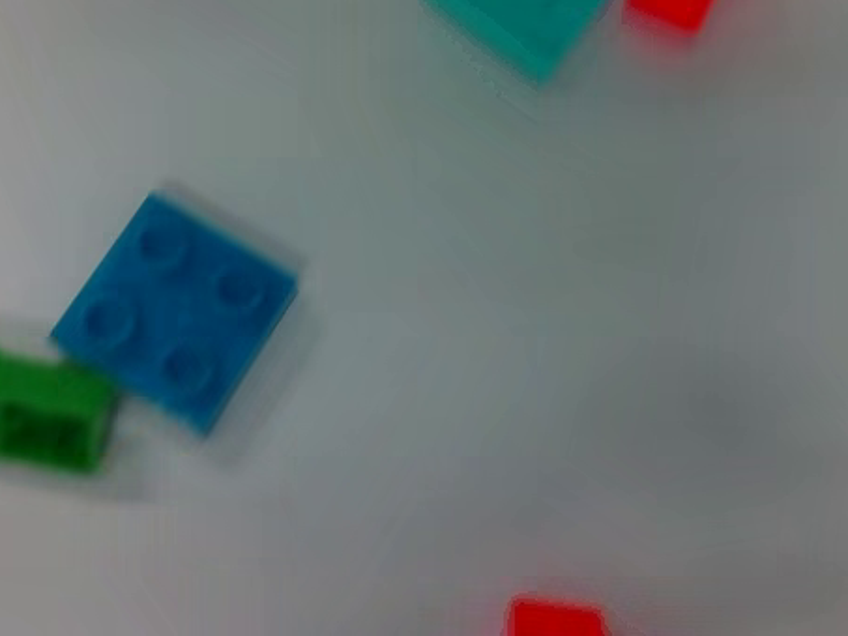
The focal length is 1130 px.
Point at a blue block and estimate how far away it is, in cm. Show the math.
Pixel: (178, 309)
Edges: (98, 266), (254, 359)
Size in pixels = sqrt((254 - 98)^2 + (359 - 266)^2) = 182 px
Actual size ≈ 3.1 cm
Distance = focal length * actual size / size in pixels = 1130 * 3.1 / 182 = 19.2 cm
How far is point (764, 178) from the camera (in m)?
0.222
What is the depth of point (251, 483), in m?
0.195
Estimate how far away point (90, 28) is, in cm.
21.8
